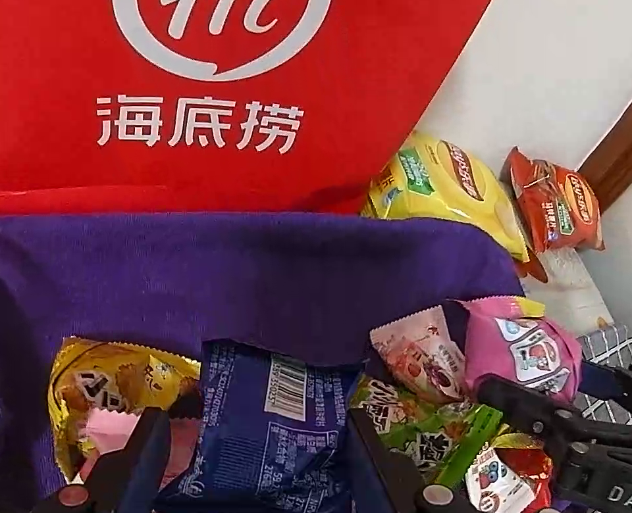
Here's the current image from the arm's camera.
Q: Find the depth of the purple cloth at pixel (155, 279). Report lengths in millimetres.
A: Approx. 203 mm
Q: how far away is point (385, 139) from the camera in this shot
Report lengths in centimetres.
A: Approx. 21.3 cm
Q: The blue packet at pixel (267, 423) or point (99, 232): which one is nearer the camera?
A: The blue packet at pixel (267, 423)
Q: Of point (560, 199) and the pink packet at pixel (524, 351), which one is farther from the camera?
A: Point (560, 199)
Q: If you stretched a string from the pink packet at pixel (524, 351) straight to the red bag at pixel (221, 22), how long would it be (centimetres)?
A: Approx. 19.5 cm
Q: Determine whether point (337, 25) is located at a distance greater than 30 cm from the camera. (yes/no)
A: No
